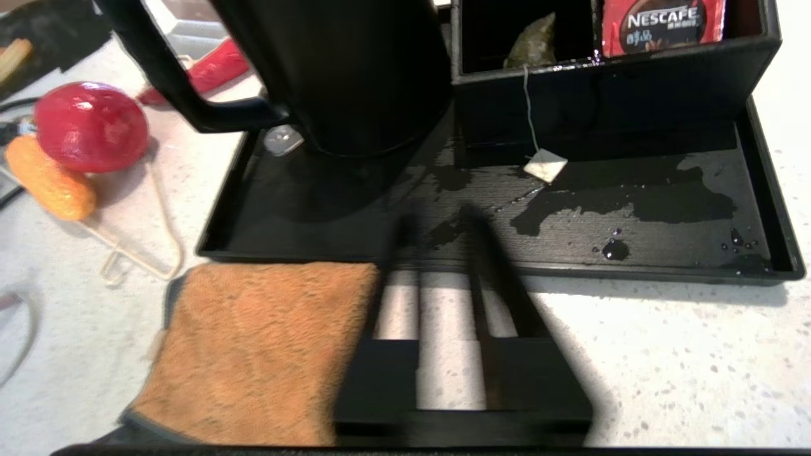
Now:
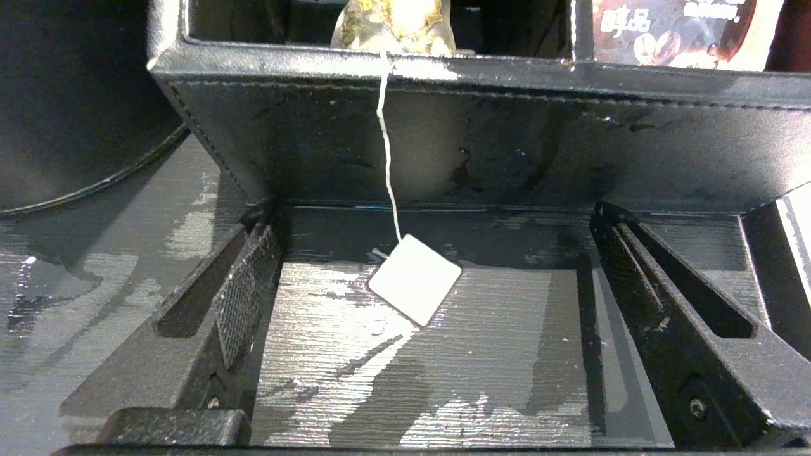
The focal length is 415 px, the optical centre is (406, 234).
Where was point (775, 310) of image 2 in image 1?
[748, 162]
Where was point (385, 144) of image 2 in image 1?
[527, 101]
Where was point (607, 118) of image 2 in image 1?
[614, 75]
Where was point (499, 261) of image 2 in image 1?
[586, 154]
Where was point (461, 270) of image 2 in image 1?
[566, 159]
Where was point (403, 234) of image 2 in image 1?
[539, 148]
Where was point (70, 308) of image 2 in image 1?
[402, 185]
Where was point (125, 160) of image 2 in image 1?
[419, 130]
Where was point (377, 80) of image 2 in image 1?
[523, 72]
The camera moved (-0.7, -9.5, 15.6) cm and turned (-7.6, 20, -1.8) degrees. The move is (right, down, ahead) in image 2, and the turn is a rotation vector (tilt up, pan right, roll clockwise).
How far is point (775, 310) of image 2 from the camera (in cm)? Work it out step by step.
In image 1: (748, 162)
Lens distortion: small
With the camera's turn undone = (748, 162) rotated by (7.6, -20, 1.8) degrees = (561, 129)
Shift in x = 561 - 775 = -214 px
Pixels from centre = 561 - 406 = 155 px
Depth = (focal length · move right - pixels from centre · move ahead) / shift = (415 · (-0.7) - 155 · 15.6) / (-214) = (-290.5 - 2418) / (-214) = -2708.5 / (-214) = 12.7 cm
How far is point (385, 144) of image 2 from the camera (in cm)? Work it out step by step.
In image 1: (527, 101)
Lens distortion: small
With the camera's turn undone = (527, 101) rotated by (7.6, -20, 1.8) degrees = (386, 46)
Shift in y = 46 - 144 = -98 px
Pixels from centre = 46 - 234 = -188 px
Depth = (focal length · move down - pixels from centre · move ahead) / shift = (415 · (-9.5) - (-188) · 15.6) / (-98) = (-3942.5 - (-2932.8)) / (-98) = -1009.7 / (-98) = 10.3 cm
